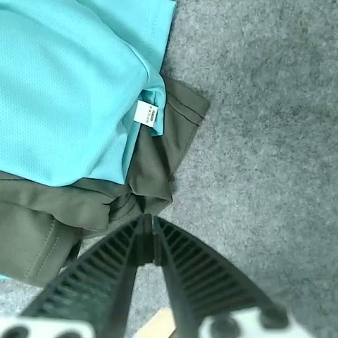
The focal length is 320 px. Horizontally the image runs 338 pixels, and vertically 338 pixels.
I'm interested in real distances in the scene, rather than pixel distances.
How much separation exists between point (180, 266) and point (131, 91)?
11.2cm

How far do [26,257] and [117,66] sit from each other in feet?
0.416

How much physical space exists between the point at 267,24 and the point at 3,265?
0.728 ft

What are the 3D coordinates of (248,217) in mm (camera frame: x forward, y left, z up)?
(224, -56, -34)

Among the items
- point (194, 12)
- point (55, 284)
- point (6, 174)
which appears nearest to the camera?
point (55, 284)

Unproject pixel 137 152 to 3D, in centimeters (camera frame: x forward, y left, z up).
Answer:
(20.2, 2.0, 1.1)

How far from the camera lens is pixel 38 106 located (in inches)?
6.66

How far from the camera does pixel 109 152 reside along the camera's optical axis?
18.1 centimetres

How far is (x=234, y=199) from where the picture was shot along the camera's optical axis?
0.223 metres

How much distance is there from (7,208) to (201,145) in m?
0.125

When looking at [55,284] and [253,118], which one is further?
[253,118]

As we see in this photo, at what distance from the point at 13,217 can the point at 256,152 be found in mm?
159

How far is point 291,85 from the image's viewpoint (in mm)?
209

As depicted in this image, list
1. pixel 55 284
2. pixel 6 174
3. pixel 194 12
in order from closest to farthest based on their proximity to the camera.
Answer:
pixel 55 284, pixel 6 174, pixel 194 12

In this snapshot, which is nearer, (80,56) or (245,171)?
(80,56)

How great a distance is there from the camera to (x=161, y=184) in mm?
209

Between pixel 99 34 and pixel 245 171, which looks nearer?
pixel 99 34

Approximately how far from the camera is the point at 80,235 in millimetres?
216

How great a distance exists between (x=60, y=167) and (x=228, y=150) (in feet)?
0.359

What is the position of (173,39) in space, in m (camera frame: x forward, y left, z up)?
(0.208, -0.003, 0.084)

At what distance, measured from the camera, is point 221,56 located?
208mm

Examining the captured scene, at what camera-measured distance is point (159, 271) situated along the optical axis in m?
0.232

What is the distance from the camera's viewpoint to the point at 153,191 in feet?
0.676
